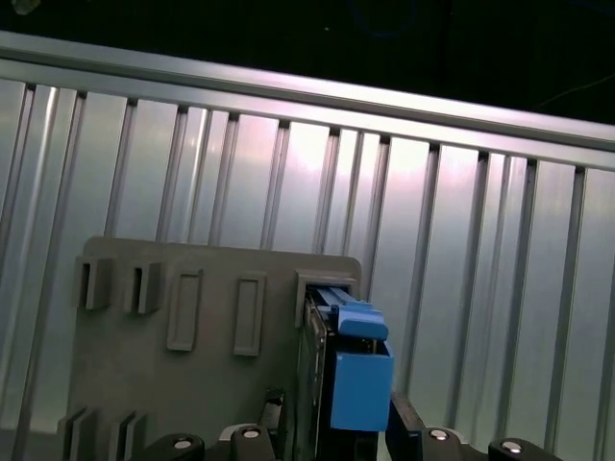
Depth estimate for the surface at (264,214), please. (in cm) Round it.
The camera sees the surface at (264,214) at a depth of 29 centimetres.
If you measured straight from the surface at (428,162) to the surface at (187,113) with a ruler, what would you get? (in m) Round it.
distance from the surface at (428,162) to the surface at (187,113) is roughly 0.19 metres
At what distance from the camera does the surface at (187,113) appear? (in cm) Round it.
The estimated depth of the surface at (187,113) from the camera is 29 centimetres.
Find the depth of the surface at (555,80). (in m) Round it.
From where the picture was taken, the surface at (555,80) is about 1.08 metres away.
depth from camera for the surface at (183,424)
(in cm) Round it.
The surface at (183,424) lies at roughly 28 centimetres from the camera.
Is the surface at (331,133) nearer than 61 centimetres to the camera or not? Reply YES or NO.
YES
